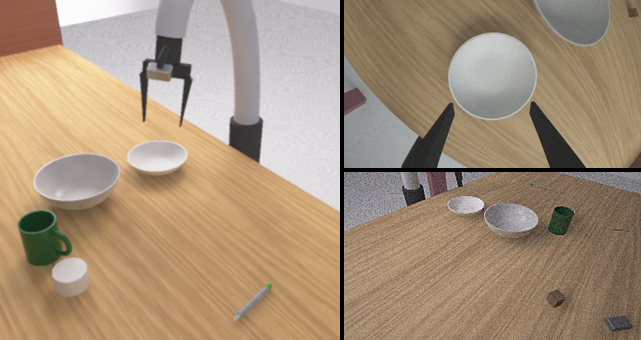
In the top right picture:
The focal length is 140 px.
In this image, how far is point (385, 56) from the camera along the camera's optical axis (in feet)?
0.693

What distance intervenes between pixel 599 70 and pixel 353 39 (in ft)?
1.889

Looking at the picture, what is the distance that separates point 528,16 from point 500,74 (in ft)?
0.381

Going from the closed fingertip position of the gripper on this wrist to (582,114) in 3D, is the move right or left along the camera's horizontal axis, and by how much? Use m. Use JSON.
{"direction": "right", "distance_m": 0.222}

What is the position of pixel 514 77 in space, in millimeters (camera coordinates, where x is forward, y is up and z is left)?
(243, 12, -39)

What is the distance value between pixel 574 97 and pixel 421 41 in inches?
12.95

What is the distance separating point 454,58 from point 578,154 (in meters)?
0.415

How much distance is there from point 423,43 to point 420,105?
11.4 centimetres

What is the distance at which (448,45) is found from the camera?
223 mm

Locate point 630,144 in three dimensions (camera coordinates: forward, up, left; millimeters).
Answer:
(392, -292, -665)

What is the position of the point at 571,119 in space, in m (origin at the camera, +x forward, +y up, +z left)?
(0.288, -0.083, -0.187)

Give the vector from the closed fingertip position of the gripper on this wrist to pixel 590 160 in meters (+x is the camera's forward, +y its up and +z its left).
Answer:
(0.206, -0.241, -0.340)

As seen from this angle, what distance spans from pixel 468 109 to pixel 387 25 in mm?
224

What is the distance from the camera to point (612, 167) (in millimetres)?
412

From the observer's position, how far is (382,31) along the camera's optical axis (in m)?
0.198

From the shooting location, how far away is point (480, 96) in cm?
24.4

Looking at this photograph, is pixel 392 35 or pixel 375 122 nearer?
pixel 392 35

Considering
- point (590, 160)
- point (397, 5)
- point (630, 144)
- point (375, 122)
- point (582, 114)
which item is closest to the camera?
point (397, 5)

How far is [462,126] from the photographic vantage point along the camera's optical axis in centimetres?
26.1

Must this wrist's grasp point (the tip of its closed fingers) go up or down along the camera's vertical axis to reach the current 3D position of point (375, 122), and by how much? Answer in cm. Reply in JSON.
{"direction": "down", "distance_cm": 38.8}

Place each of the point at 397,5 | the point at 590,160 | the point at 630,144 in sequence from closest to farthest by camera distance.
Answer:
the point at 397,5 < the point at 590,160 < the point at 630,144

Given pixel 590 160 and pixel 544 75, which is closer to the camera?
pixel 544 75

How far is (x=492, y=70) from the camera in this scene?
0.237m

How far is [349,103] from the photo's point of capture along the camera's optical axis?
30.48 inches

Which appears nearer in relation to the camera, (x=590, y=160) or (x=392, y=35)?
(x=392, y=35)

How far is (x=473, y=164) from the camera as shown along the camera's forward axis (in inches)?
11.36

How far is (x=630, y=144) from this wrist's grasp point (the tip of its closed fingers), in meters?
0.755
